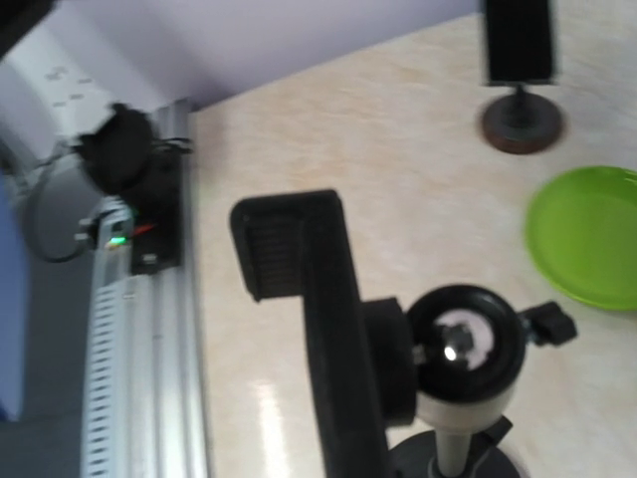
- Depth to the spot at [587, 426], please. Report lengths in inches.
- 13.2 inches
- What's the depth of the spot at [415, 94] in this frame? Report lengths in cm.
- 60.3 centimeters
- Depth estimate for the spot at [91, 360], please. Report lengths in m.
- 0.506 meters
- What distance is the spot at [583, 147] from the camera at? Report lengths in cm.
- 48.0 centimeters
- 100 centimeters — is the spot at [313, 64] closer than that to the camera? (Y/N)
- Y
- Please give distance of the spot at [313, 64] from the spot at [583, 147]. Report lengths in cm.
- 42.4 centimeters
